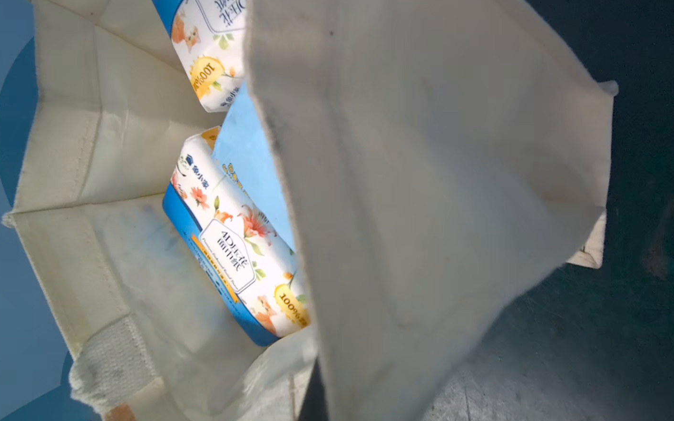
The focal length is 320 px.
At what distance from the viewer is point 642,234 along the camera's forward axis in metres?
0.252

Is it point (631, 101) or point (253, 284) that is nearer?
point (253, 284)

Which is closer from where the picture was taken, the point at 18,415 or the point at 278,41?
the point at 278,41

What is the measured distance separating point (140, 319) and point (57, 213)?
0.085 m

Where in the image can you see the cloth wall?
[424,144]

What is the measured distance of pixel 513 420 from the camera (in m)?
0.298

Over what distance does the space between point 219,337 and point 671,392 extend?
326mm

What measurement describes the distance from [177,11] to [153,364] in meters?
0.214

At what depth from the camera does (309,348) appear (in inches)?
4.33

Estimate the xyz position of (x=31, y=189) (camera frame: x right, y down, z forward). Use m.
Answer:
(-0.191, -0.013, 0.197)

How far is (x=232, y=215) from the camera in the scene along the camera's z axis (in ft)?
0.659

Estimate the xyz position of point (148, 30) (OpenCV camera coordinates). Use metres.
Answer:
(-0.135, -0.120, 0.215)

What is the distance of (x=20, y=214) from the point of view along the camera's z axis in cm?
19.9

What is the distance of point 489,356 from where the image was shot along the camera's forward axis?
307 mm

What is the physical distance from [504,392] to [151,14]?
1.318ft

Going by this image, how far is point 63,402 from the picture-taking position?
627 millimetres

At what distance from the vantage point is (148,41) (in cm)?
21.8

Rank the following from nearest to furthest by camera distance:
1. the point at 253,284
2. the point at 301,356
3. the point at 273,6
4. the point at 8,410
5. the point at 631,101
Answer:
the point at 273,6 → the point at 301,356 → the point at 253,284 → the point at 631,101 → the point at 8,410
